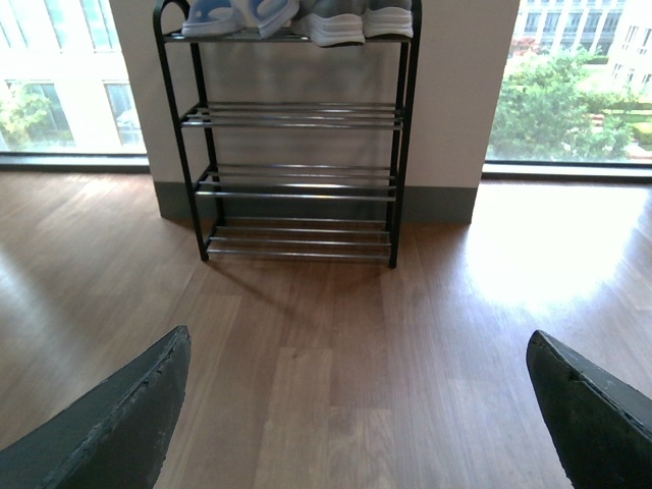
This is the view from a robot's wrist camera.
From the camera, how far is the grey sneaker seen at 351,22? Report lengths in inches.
26.7
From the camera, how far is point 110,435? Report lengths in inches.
2.6
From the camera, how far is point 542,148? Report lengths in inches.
55.8
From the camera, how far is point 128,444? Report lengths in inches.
2.9
